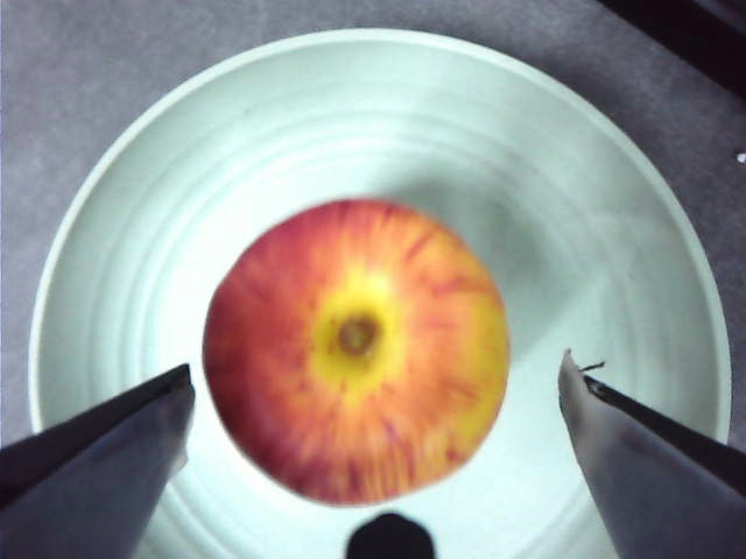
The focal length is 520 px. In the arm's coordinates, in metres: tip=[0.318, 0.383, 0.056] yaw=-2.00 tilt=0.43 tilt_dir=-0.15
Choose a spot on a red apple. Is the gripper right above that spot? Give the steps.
Red apple: at (356, 351)
Going straight down, the gripper lands at: (381, 379)
Error right in the image ≈ -0.002 m
Error up in the image ≈ 0.010 m
Image right, in the arm's axes = (cos(yaw), sin(yaw)) = (cos(-2.00), sin(-2.00)) = (-0.416, -0.909)
Image up, in the arm's axes = (-sin(yaw), cos(yaw)) = (0.909, -0.416)
Move = error right * image right + error up * image up = -0.002 * (-0.416, -0.909) + 0.010 * (0.909, -0.416) = (0.010, -0.002) m
Target = tip + move = (0.318, 0.383) + (0.010, -0.002) = (0.328, 0.381) m
Length of the move = sqrt(0.010^2 + (-0.002)^2) = 0.010 m
Lined up (within 0.02 m)? 0.010 < 0.02, so yes
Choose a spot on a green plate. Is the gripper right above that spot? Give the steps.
Green plate: at (351, 117)
Going straight down, the gripper lands at: (381, 379)
Error right in the image ≈ -0.015 m
Error up in the image ≈ 0.079 m
Image right, in the arm's axes = (cos(yaw), sin(yaw)) = (cos(-2.00), sin(-2.00)) = (-0.416, -0.909)
Image up, in the arm's axes = (-sin(yaw), cos(yaw)) = (0.909, -0.416)
Move = error right * image right + error up * image up = -0.015 * (-0.416, -0.909) + 0.079 * (0.909, -0.416) = (0.078, -0.019) m
Target = tip + move = (0.318, 0.383) + (0.078, -0.019) = (0.396, 0.364) m
Length of the move = sqrt(0.078^2 + (-0.019)^2) = 0.080 m
Lined up (within 0.02 m)? 0.080 >= 0.02, so no
